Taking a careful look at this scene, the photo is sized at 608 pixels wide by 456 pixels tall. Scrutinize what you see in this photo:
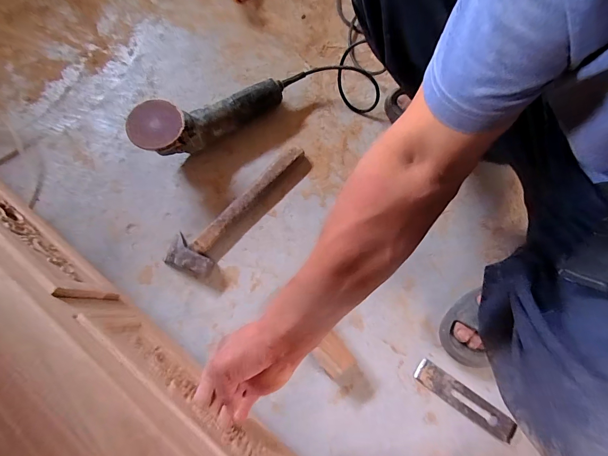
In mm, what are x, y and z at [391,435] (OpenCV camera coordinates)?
(139, 330, 510)

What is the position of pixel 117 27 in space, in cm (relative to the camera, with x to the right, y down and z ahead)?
(-41.3, -44.2, 70.8)

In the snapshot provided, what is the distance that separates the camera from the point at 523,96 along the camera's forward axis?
205mm

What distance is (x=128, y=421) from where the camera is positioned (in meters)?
0.290

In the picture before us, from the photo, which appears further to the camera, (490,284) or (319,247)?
(490,284)

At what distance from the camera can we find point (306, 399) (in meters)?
0.525

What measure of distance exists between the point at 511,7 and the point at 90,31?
0.846 m

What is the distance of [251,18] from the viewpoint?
0.718m

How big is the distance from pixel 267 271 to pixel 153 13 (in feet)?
2.075

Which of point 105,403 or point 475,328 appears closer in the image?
point 105,403

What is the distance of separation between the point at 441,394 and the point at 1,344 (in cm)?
58.4

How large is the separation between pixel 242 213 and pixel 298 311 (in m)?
0.307

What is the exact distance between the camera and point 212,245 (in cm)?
57.8

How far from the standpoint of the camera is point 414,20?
31.0cm

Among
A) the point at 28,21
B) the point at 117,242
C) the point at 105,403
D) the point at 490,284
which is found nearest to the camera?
the point at 105,403

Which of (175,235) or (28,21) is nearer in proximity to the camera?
(175,235)

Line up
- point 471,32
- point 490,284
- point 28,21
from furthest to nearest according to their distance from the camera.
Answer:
point 28,21
point 490,284
point 471,32

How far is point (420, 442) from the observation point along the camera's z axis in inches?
20.10

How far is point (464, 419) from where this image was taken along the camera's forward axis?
0.525 metres

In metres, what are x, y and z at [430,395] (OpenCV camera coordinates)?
(0.209, 0.276, 0.528)

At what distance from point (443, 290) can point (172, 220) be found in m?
0.519

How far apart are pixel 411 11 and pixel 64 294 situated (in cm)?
47.7

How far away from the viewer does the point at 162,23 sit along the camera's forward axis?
702 millimetres
